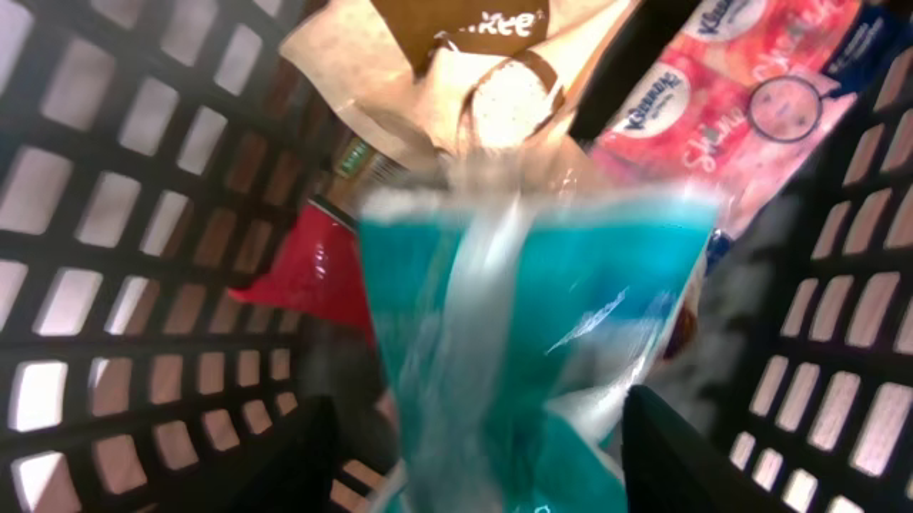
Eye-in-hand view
Query: For alignment with the red packet located at (307, 271), is a rightward move of the end effector required?
Result: No.
Query: right of the claw: the pink tissue packet located at (742, 100)?
Result: Yes.
Query: Going 0.3 metres along the direction the fingers point: short of the red packet located at (307, 271) still?
Result: No.
Query: Figure out the distance from the fingertips to the brown packet located at (471, 59). Report lengths in m. Round it.
Result: 0.15 metres.
Query: By how much should the gripper move forward to bring its tips level with the pink tissue packet located at (742, 100), in m? Round it.
Result: 0.12 metres.
